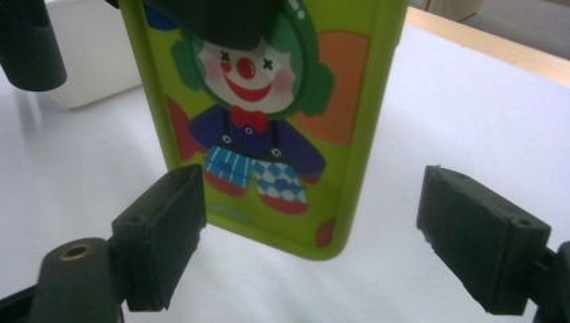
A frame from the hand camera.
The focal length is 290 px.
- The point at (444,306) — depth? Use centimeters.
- 15.9 cm
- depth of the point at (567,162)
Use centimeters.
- 21.8 cm
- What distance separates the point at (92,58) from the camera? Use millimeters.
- 266 mm
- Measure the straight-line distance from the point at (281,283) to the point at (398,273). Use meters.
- 0.069 m
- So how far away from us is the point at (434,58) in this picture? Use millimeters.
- 319 mm
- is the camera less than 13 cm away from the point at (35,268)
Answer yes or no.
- No
